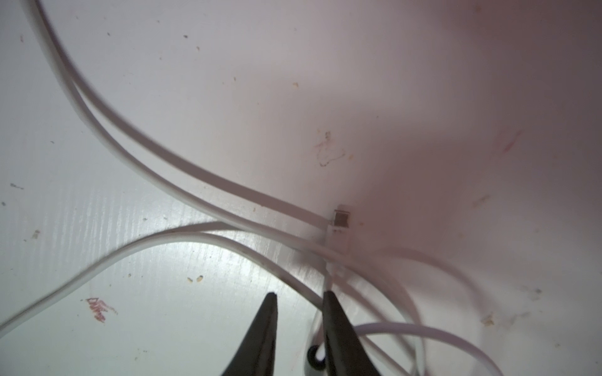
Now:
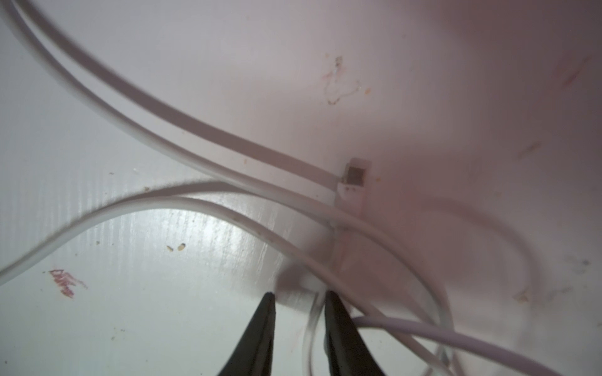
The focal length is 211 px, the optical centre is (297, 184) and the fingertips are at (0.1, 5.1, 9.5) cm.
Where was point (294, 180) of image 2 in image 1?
[294, 224]
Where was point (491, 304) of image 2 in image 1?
[462, 327]
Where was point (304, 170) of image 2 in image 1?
[301, 215]
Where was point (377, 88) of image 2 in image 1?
[359, 154]
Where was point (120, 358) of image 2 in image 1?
out of view
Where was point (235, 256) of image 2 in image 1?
[244, 286]
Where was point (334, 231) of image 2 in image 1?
[326, 267]
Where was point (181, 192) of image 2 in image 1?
[200, 229]
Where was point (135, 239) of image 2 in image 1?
[161, 272]
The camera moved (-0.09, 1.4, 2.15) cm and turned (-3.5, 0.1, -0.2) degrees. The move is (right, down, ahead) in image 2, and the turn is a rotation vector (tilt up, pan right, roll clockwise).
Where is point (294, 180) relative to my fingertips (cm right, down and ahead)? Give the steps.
Same point in image 1: (294, 224)
Lens distortion: small, but non-square pixels can throw off triangulation
Depth ≈ 8.8 cm
Right of the camera = (x − centre x) × depth / focal length = (294 − 297) × 8.8 / 211 = -0.1 cm
Down from the camera = (y − centre y) × depth / focal length = (180 − 184) × 8.8 / 211 = -0.2 cm
Offset = (right, down, depth) − fingertips = (-0.1, -0.2, 8.8) − (0.1, 5.1, 9.5) = (-0.2, -5.3, -0.7) cm
Is that point where the fingertips would close? no
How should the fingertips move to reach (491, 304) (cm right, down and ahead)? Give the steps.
Same point in image 1: (462, 327)
Lens distortion: small
With the camera's turn undone = (462, 327) rotated by (3.5, -0.1, 0.2) degrees = (455, 309)
Shift in x = 455 − 491 = -36 px
Pixels from centre = 455 − 297 = 158 px
Depth = (focal length × move right − pixels from centre × move ahead) / shift = (211 × (-0.09) − 158 × 2.15) / (-36) = (-18.99 − 339.7) / (-36) = -358.69 / (-36) = 10.0 cm
Right of the camera ≈ 9.2 cm
Down from the camera ≈ 5.3 cm
Offset = (right, down, depth) − fingertips = (9.2, 5.3, 10.0) − (0.1, 5.1, 9.5) = (9.1, 0.2, 0.5) cm
Is that point where the fingertips would close? no
